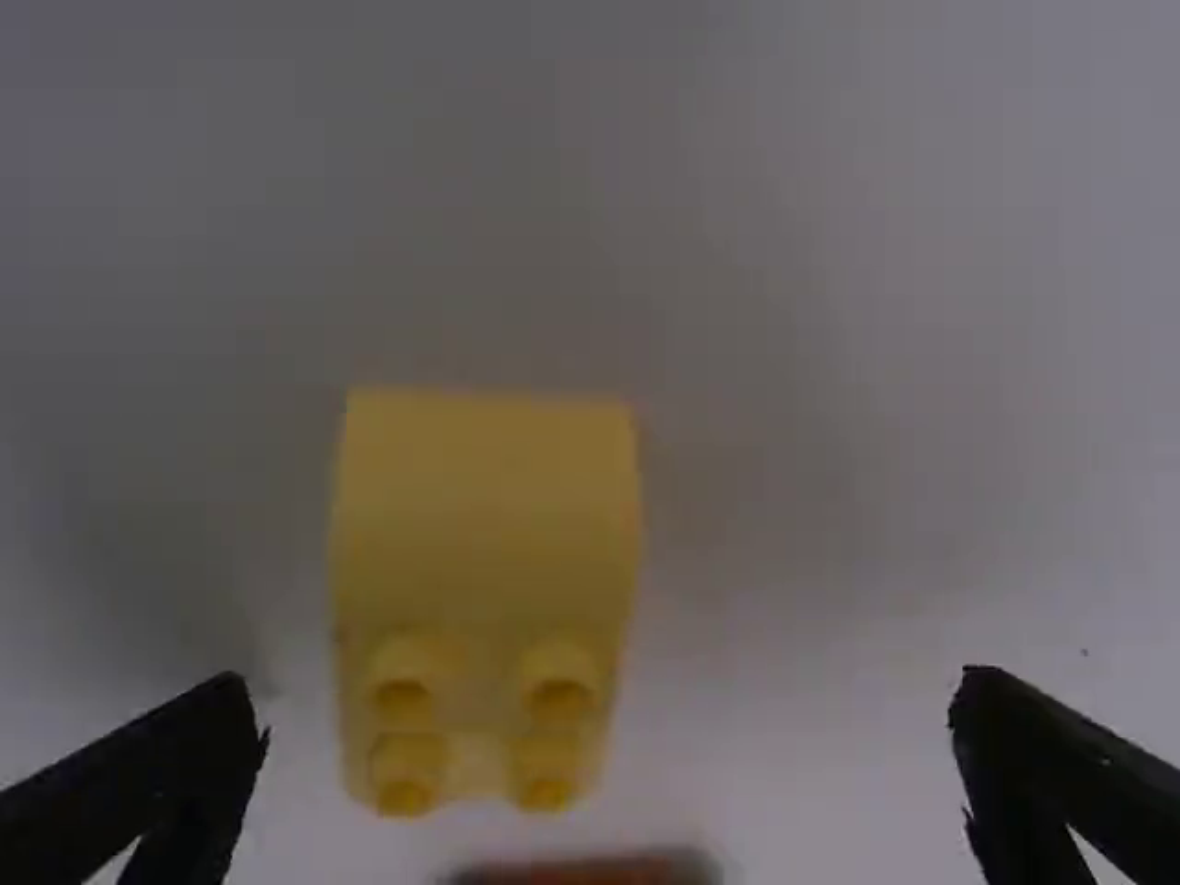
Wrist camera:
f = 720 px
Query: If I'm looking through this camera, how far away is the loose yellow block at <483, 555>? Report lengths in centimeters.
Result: The loose yellow block at <483, 555> sits about 7.0 cm away.
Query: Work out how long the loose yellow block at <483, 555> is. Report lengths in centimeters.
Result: About 5.0 cm.
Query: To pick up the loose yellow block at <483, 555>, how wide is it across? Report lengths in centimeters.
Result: Best guess: 3.0 cm.
